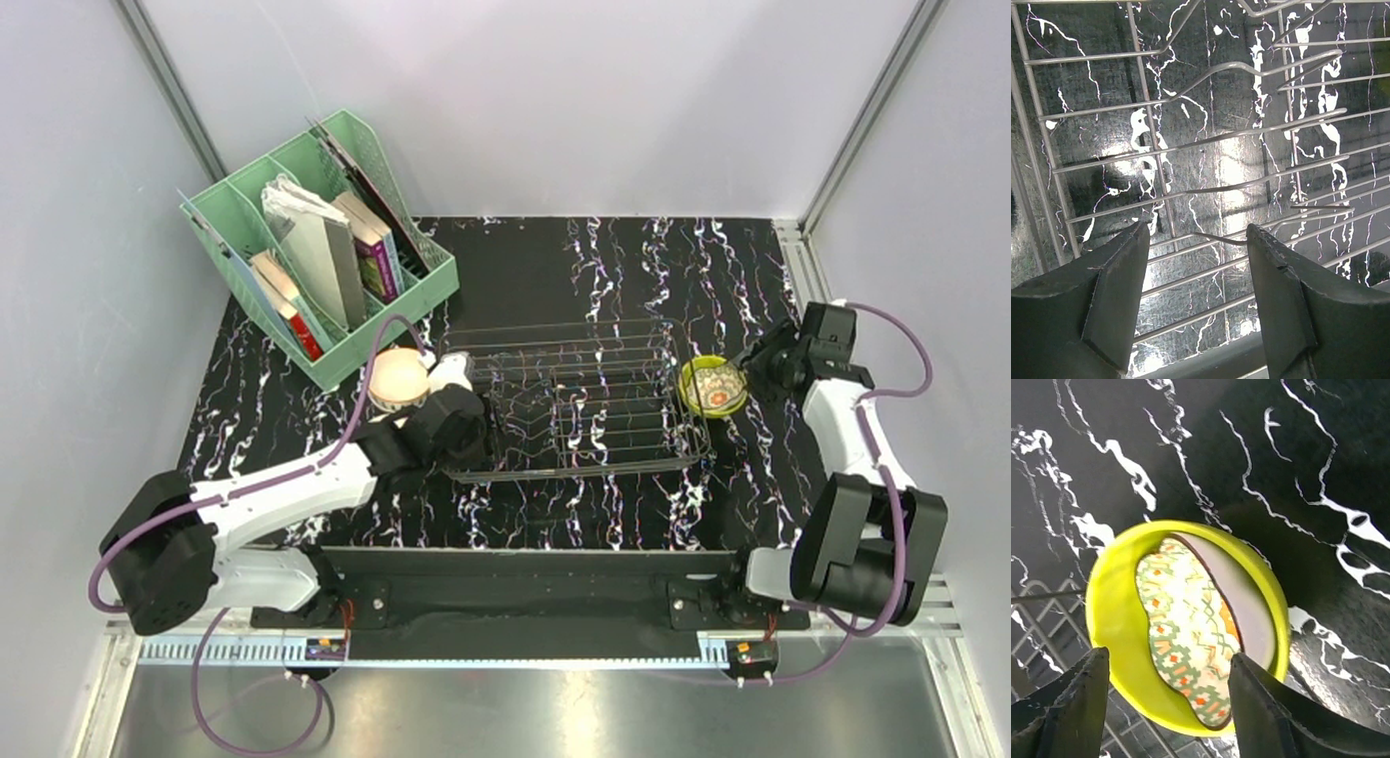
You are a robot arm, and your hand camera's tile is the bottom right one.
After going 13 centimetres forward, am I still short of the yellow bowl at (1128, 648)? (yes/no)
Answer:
no
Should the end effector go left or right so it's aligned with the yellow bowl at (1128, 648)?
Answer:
left
